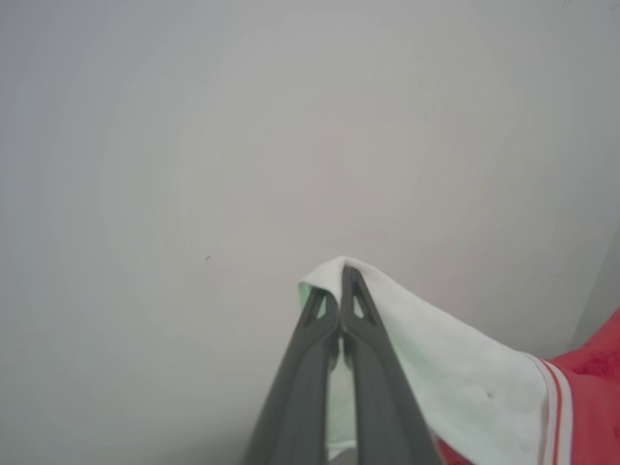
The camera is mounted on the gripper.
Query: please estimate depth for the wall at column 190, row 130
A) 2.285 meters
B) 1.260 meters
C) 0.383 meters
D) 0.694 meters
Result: C)
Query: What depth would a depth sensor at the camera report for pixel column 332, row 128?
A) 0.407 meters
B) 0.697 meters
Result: A)
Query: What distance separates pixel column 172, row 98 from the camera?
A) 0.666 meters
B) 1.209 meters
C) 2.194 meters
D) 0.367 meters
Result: D)
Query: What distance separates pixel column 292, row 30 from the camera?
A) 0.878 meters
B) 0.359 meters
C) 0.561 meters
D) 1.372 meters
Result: B)
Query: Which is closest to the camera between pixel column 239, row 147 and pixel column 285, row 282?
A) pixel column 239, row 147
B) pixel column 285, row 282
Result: A)
